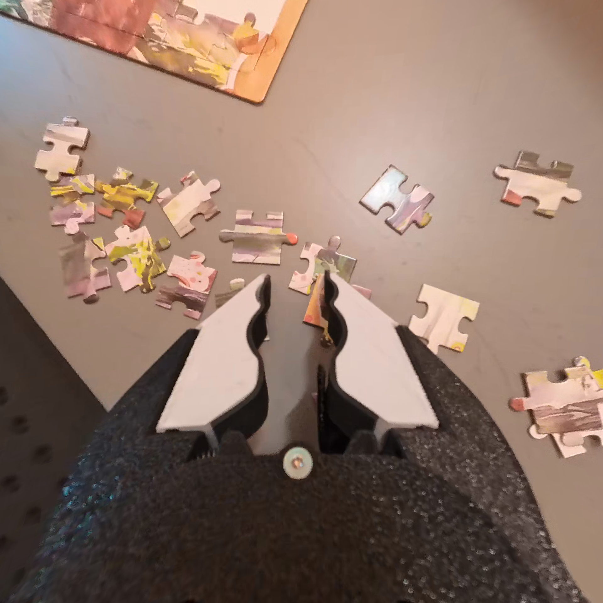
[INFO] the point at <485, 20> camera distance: 6.4 inches
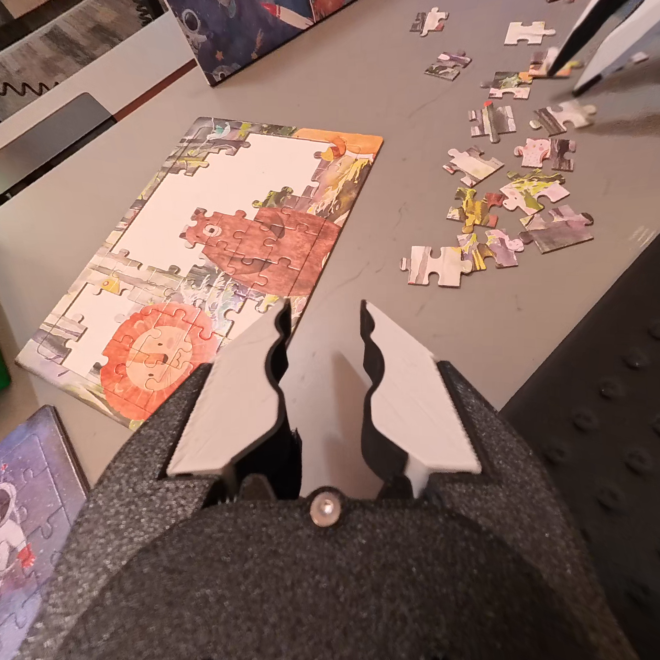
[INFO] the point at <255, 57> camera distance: 13.0 inches
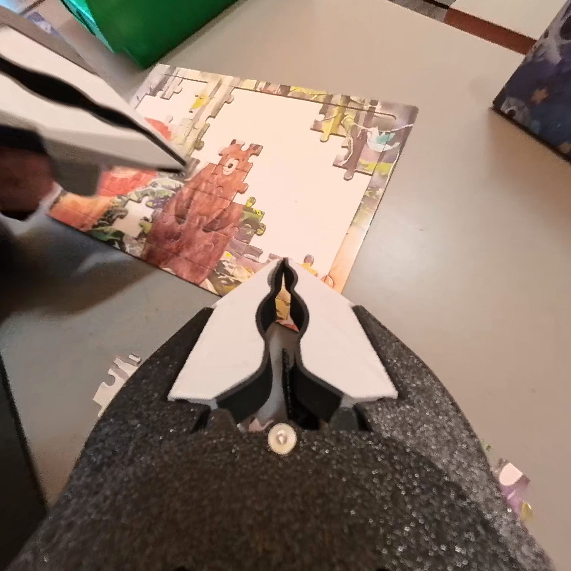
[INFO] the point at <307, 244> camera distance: 7.3 inches
